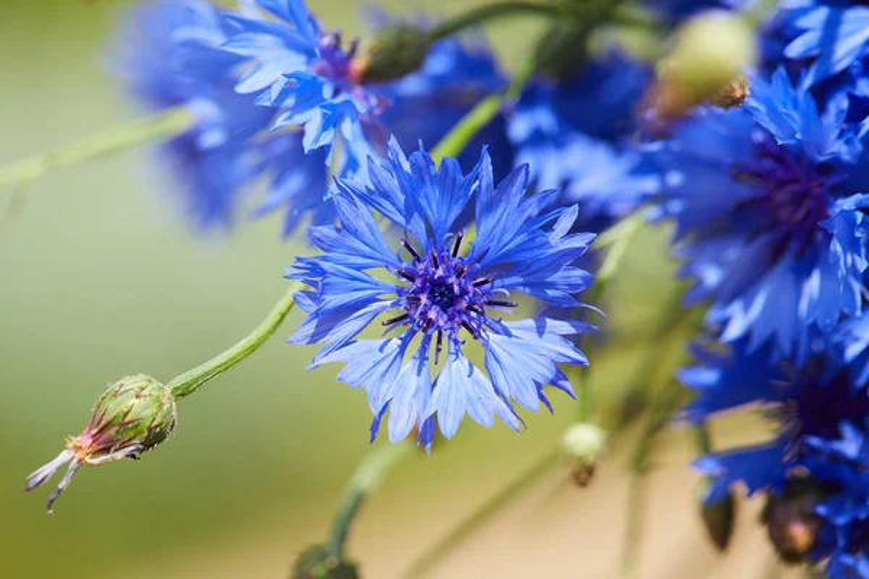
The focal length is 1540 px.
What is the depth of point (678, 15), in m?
0.26
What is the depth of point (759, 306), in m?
0.22
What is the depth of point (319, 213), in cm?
21.8
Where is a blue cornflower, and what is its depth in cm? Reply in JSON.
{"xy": [442, 294], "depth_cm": 20.8}
